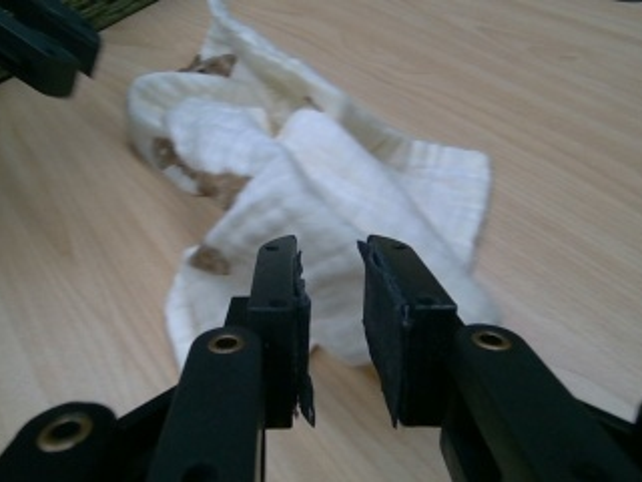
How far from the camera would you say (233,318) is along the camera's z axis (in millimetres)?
81

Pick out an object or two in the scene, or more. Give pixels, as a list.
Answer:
- cloth (342, 181)

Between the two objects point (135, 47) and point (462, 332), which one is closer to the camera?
point (462, 332)

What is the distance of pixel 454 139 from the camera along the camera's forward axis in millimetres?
245

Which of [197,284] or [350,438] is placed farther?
[197,284]

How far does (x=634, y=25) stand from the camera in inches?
11.36

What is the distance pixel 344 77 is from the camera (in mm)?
287

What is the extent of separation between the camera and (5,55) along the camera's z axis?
17.4 centimetres

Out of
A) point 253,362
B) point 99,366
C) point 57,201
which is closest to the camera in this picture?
point 253,362

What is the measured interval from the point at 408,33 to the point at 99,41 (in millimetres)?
204

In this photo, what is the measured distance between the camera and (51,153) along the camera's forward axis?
10.66 inches

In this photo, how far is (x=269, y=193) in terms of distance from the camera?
0.454 ft

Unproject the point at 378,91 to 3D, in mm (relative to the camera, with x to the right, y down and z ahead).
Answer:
(35, -93, 274)

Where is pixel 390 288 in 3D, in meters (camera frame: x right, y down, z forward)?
(0.012, 0.009, 0.080)

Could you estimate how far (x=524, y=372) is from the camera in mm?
62

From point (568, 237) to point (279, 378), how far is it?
178 millimetres

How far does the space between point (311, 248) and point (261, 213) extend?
2.0 centimetres
